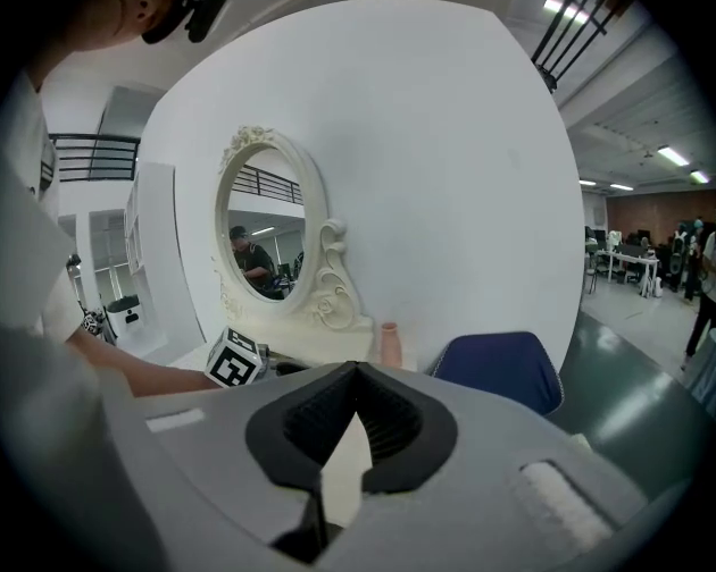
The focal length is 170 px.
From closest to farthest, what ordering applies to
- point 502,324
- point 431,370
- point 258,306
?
point 502,324 < point 431,370 < point 258,306

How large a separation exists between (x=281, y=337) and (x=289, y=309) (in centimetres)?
11.9

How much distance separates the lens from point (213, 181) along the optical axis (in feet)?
1.850

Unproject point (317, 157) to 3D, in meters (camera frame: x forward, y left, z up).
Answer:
(0.418, 0.116, 0.373)

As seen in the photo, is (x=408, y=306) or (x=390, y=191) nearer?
(x=390, y=191)

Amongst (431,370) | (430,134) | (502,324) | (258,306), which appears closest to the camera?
(430,134)

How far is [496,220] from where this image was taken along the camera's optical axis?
344 mm

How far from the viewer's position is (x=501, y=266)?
1.206 feet

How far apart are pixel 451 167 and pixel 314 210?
1.215 feet

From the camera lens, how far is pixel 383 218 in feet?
1.388

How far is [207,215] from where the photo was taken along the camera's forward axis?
627 millimetres

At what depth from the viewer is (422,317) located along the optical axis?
469 mm

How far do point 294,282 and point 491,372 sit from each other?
66.4cm

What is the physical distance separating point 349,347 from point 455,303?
0.313 meters

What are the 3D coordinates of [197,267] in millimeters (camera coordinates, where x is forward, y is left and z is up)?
(760, 915, 102)

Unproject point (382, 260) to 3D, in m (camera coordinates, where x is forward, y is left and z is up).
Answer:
(0.456, -0.066, 0.069)

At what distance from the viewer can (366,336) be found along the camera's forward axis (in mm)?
490

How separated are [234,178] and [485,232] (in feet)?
2.944

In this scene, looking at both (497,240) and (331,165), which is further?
(331,165)

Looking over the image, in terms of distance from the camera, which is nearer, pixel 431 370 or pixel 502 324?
pixel 502 324

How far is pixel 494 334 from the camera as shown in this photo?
414 mm

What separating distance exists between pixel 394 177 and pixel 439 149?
13.7 centimetres

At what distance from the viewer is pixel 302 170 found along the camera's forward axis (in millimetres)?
406
